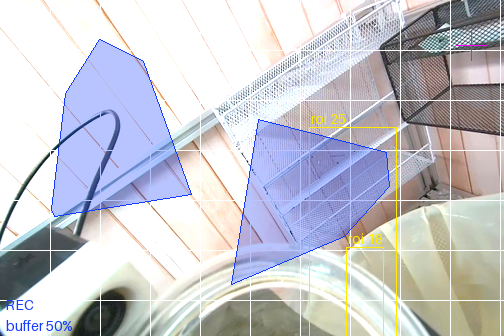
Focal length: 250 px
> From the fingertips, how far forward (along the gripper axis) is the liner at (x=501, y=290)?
110 millimetres
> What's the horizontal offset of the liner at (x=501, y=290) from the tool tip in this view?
right by 208 millimetres
